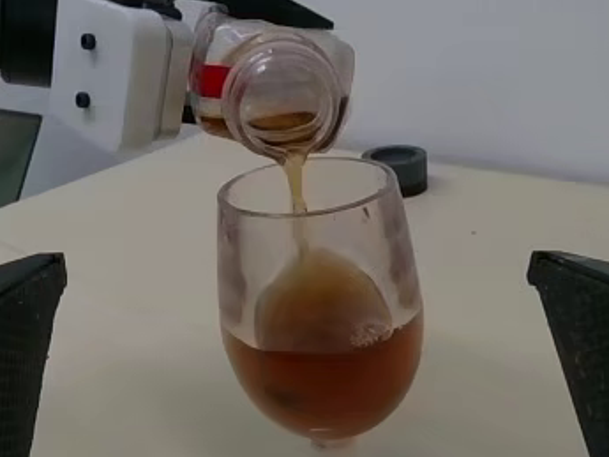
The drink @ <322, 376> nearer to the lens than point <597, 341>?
no
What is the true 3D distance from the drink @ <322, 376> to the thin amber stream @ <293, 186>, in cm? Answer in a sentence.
As the crow flies, the drink @ <322, 376> to the thin amber stream @ <293, 186> is 6.6 centimetres.
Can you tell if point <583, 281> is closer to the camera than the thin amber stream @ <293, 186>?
yes
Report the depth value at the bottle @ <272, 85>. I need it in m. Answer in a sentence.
Measured from the camera, the bottle @ <272, 85> is 0.234 metres away.
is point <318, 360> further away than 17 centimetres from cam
yes
